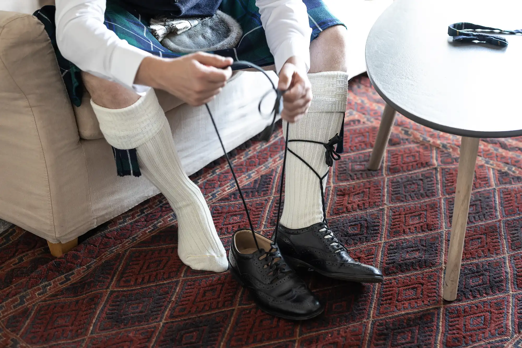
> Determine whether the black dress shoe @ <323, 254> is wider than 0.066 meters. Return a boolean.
True
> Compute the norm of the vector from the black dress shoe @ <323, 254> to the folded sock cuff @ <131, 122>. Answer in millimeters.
Around 519 millimeters
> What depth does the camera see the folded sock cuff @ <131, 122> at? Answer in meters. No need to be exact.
Around 1.54 meters
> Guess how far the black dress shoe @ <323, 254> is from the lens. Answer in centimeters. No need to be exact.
Around 163 centimeters
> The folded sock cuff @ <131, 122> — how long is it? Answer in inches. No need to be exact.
Around 6 inches
